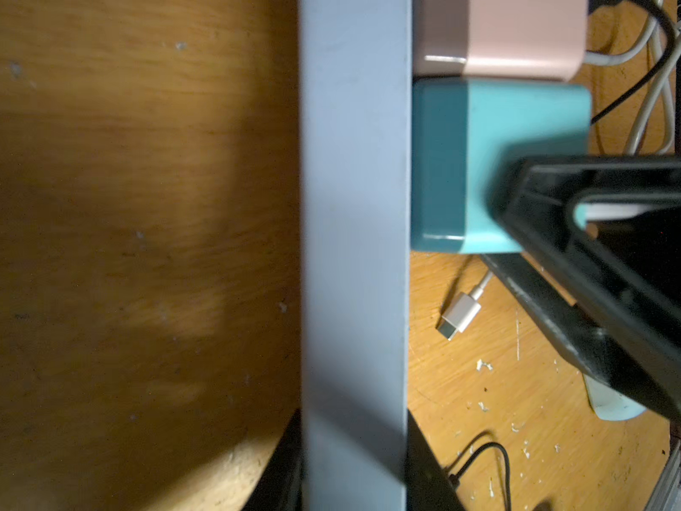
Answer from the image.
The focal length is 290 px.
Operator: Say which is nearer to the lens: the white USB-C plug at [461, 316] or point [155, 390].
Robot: point [155, 390]
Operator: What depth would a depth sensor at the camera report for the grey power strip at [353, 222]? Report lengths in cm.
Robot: 6.5 centimeters
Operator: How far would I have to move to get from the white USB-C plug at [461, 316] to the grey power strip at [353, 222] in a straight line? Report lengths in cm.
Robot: 10.5 centimeters
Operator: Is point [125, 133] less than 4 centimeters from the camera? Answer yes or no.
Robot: no
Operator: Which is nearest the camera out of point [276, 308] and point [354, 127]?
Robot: point [354, 127]
